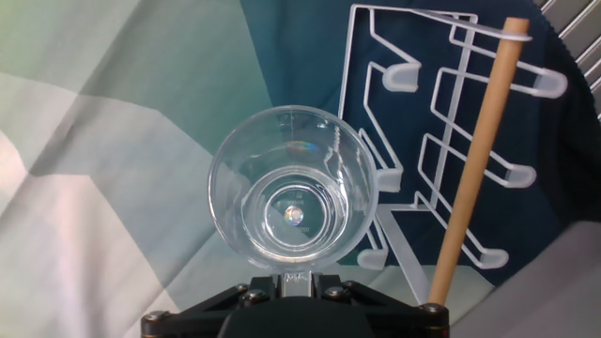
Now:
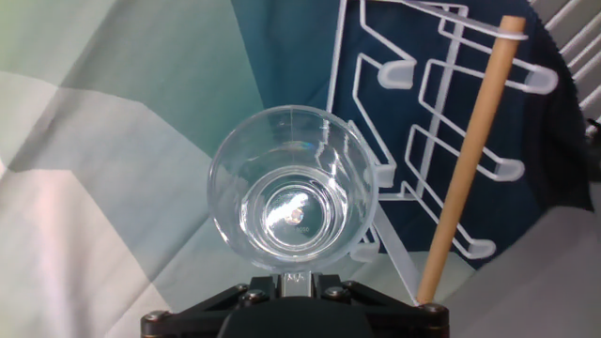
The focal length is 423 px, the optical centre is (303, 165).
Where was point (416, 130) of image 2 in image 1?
[428, 139]
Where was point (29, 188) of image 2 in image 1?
[49, 192]
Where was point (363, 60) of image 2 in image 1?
[373, 68]
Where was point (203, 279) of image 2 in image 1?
[215, 286]
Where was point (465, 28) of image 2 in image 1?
[474, 35]
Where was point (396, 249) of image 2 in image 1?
[409, 261]
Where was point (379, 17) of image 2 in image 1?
[389, 26]
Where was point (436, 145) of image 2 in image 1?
[449, 153]
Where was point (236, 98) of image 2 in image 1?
[247, 105]
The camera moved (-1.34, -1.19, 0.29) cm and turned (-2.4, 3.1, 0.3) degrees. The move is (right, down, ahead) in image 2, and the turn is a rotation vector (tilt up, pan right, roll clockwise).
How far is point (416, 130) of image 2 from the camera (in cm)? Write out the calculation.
Same point in image 1: (428, 139)
Lens distortion: small
Corrected for the turn = (428, 139) rotated by (2.4, -3.1, -0.3) degrees = (404, 121)
Parallax in x = 404 - 416 = -12 px
Pixels from centre = 404 - 303 = 101 px
Depth = (focal length · move right - pixels from centre · move ahead) / parallax = (423 · (-1.34) - 101 · 0.29) / (-12) = (-566.82 - 29.29) / (-12) = -596.11 / (-12) = 49.7 cm
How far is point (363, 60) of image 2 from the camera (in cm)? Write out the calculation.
Same point in image 1: (373, 68)
Lens distortion: small
Corrected for the turn = (373, 68) rotated by (2.4, -3.1, -0.3) degrees = (350, 50)
Parallax in x = 350 - 363 = -13 px
Pixels from centre = 350 - 303 = 47 px
Depth = (focal length · move right - pixels from centre · move ahead) / parallax = (423 · (-1.34) - 47 · 0.29) / (-13) = (-566.82 - 13.63) / (-13) = -580.45 / (-13) = 44.7 cm
